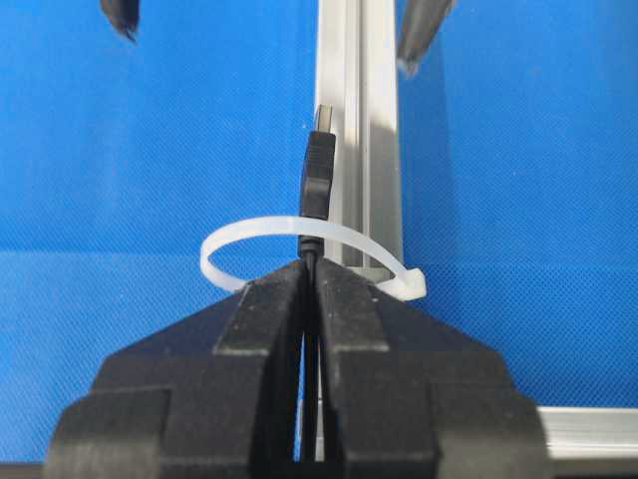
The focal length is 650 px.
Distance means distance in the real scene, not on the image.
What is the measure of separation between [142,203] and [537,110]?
0.516 ft

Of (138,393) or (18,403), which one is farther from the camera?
(18,403)

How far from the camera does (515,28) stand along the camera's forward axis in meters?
0.274

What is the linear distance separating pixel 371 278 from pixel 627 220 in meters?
0.106

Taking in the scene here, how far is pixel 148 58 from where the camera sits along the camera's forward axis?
27.2 cm

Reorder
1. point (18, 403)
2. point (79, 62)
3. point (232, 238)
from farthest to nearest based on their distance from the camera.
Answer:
point (79, 62)
point (18, 403)
point (232, 238)

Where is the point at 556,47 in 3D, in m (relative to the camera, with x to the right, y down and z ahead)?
(0.100, -0.084, 0.269)

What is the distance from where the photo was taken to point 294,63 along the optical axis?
10.58 inches

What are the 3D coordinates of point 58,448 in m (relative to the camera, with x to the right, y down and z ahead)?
(-0.026, 0.020, 0.066)

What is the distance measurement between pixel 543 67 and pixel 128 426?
24.5 cm

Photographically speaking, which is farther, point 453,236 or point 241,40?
point 241,40

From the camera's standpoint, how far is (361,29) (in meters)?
0.248

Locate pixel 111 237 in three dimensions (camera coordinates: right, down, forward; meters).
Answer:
(-0.074, -0.004, 0.235)

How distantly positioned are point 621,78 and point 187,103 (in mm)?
175

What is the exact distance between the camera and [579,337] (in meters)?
0.214

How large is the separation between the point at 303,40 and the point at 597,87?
12.1cm

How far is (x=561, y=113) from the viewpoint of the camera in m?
0.254

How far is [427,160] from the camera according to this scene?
24.6cm

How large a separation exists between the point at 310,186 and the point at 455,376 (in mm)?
101

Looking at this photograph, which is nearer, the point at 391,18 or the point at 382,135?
the point at 382,135

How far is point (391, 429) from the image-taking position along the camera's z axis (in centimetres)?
6.9

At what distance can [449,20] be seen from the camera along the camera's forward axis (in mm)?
277

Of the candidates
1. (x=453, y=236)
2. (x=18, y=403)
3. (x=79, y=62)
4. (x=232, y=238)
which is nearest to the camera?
(x=232, y=238)
